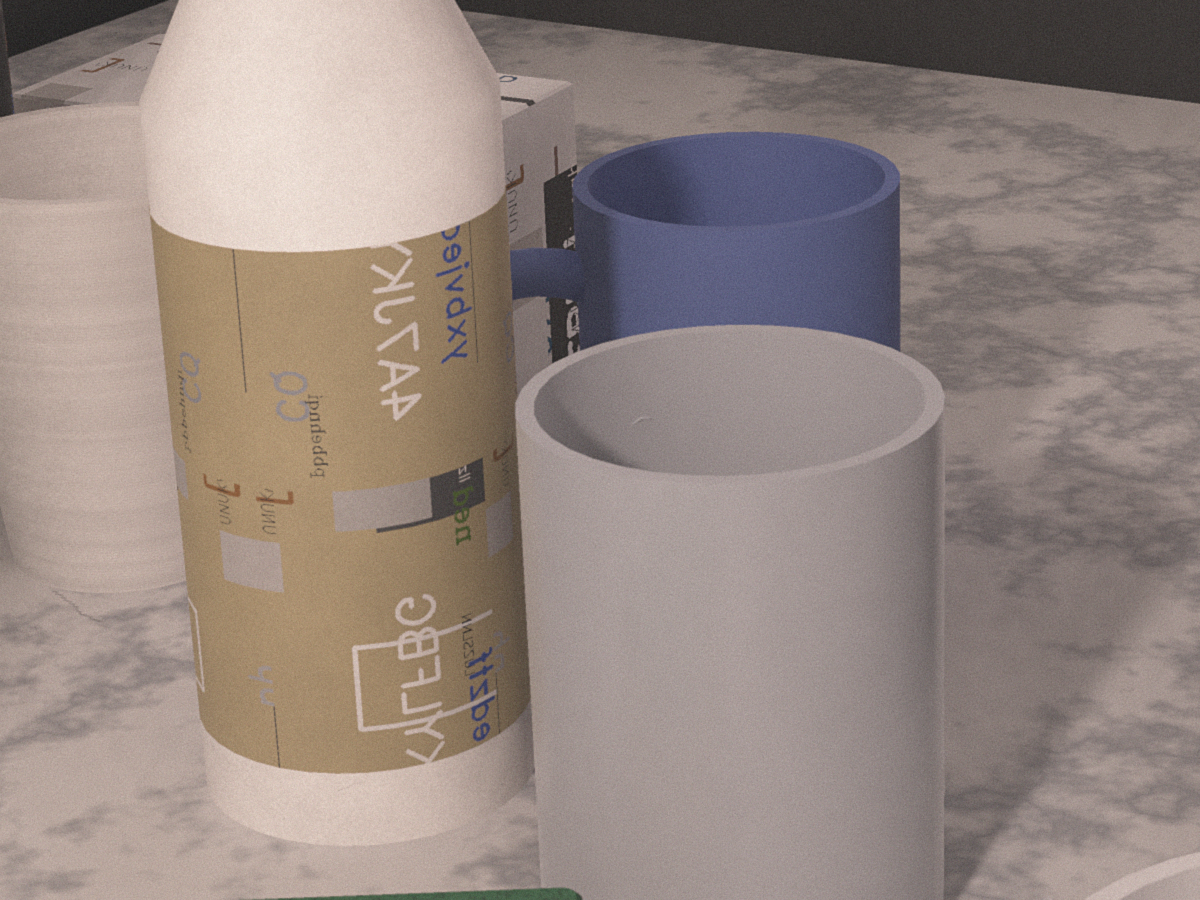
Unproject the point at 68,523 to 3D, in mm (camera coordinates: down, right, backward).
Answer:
(16, -114, -675)

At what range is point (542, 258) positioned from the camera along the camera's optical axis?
2.074 feet

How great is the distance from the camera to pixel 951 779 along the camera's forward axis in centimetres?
58.9

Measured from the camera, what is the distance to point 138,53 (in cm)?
81.5

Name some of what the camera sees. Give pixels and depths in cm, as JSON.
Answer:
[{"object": "mug", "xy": [736, 616], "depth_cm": 49.2}]

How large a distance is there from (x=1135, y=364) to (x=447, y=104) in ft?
0.98

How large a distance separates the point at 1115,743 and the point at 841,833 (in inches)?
4.22

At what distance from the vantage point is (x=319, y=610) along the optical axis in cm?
55.7

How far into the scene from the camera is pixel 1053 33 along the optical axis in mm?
1009

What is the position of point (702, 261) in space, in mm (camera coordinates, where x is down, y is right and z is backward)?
(-37, 20, -609)

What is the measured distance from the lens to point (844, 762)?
1.661ft

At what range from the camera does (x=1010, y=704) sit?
617 millimetres

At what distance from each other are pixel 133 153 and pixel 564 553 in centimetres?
24.0

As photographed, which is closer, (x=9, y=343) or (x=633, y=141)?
(x=9, y=343)

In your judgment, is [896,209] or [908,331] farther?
[908,331]

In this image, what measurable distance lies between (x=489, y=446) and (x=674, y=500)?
3.23 inches

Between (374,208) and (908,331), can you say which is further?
(908,331)

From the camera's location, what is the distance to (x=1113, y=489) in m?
0.71
